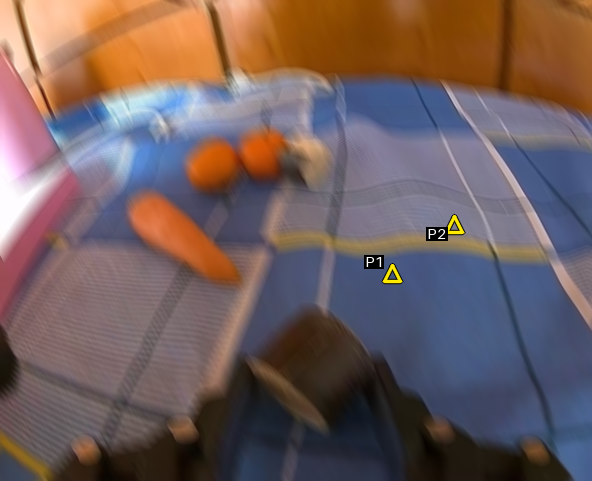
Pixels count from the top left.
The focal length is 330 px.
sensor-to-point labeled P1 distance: 158 millimetres
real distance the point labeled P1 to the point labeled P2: 56 millimetres
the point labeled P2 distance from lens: 179 millimetres
